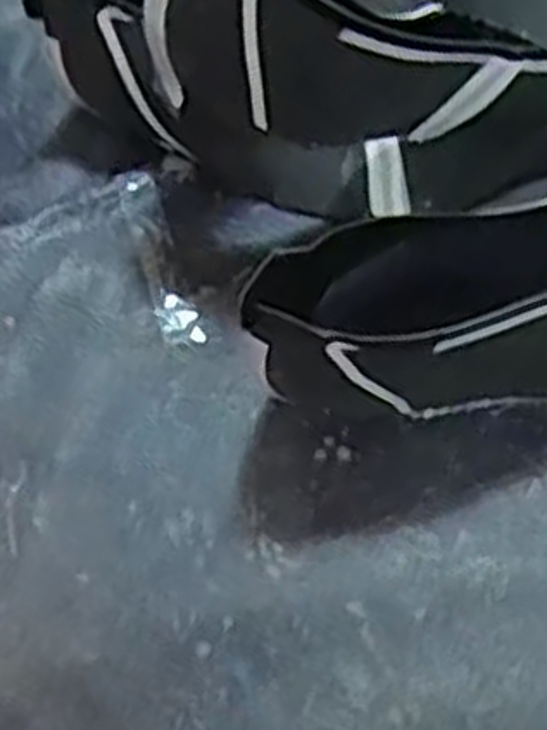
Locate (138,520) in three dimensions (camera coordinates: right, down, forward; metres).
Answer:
(-0.049, 0.056, 0.421)

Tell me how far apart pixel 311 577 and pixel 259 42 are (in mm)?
188

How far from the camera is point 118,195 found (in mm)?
506

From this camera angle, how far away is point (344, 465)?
42.7cm

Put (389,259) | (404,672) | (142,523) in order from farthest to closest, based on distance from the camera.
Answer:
(389,259) > (142,523) > (404,672)

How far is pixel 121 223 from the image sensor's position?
497 millimetres

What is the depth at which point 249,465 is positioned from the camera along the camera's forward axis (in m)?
0.43

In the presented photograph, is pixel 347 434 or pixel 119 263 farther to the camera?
pixel 119 263

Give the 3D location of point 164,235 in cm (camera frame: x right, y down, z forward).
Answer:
(-4.4, -5.2, 49.5)

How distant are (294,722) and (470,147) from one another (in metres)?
0.26

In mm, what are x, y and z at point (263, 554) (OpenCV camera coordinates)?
(-4, 67, 407)

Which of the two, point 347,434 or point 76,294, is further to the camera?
point 76,294

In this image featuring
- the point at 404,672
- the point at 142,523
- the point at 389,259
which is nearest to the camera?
the point at 404,672

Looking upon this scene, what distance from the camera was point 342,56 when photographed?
1.468 feet

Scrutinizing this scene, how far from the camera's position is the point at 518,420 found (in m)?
0.43

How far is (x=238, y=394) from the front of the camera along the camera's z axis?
1.471 feet

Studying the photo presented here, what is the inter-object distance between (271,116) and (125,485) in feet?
0.49

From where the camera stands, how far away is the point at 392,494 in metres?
0.42

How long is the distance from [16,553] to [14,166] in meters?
0.19

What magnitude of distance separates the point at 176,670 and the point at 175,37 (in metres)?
0.23

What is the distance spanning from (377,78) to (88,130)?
0.449ft

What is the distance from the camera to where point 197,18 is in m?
0.43

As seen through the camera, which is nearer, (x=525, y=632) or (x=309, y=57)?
(x=525, y=632)
